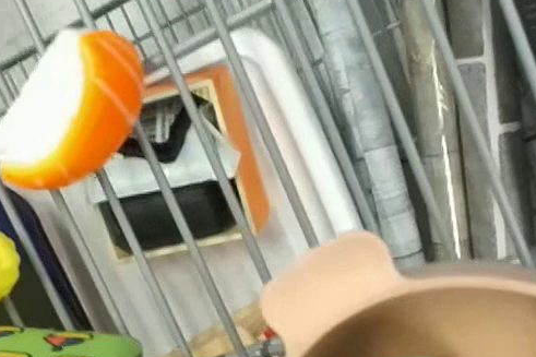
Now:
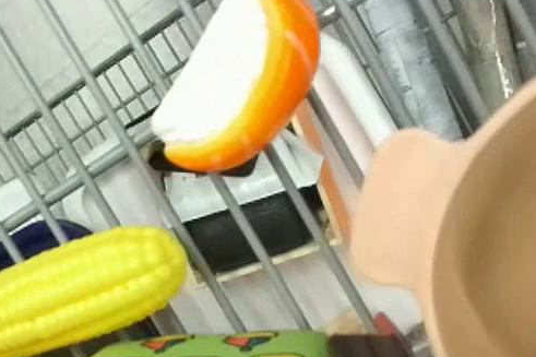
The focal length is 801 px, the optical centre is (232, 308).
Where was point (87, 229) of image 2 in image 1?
[17, 196]
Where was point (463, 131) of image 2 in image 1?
[397, 138]
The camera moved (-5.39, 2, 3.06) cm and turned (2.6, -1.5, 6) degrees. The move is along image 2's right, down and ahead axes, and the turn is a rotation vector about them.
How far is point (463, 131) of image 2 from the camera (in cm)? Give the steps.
Match in image 1: (397, 138)
Lens distortion: small
With the camera's turn undone = (397, 138) rotated by (-2.6, 1.5, -6) degrees = (401, 157)
Parallax in x = 401 - 463 = -62 px
Pixels from centre = 401 - 232 = 169 px
Depth = (focal length * move right - pixels from centre * move ahead) / parallax = (801 * (-5.39) - 169 * 3.06) / (-62) = (-4317.39 - 517.14) / (-62) = -4834.53 / (-62) = 78.0 cm
